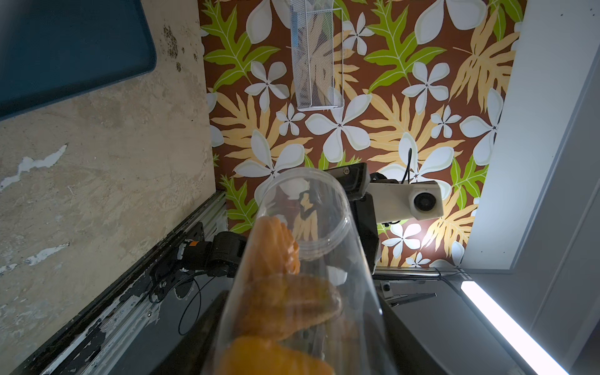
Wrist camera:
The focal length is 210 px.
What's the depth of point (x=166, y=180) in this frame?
Approx. 0.45 m.
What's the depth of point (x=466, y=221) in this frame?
Approx. 0.78 m.
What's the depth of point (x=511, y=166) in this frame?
Approx. 0.73 m.
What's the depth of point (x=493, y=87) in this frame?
Approx. 0.66 m.
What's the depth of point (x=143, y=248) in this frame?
Approx. 0.39 m.
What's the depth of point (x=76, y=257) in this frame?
Approx. 0.27 m.
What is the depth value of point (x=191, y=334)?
Approx. 0.07 m.
